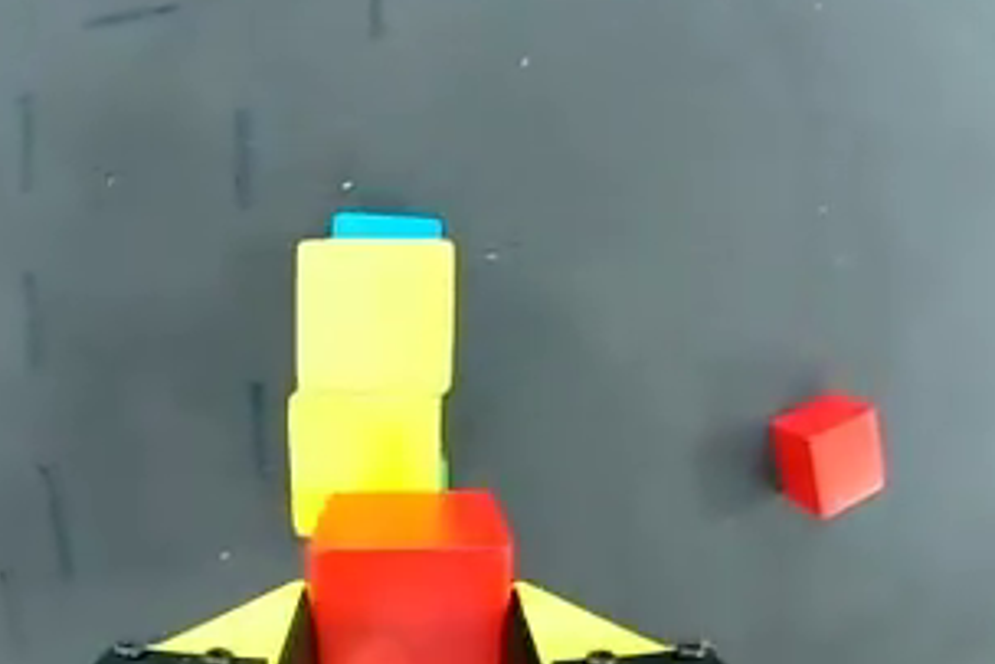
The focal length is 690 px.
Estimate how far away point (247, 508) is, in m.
0.228
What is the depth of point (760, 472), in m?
0.224
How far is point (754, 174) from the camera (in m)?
0.216
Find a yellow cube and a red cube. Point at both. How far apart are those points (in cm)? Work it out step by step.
Yellow cube: at (371, 299), depth ≈ 13.2 cm
Red cube: at (410, 570), depth ≈ 10.2 cm
Gap in the image plane ≈ 4.4 cm
Depth gap = 13.2 - 10.2 = 3.0 cm
Total distance = sqrt(gap in the image plane^2 + depth gap^2) = sqrt(4.4^2 + 3.0^2) = 5.3 cm
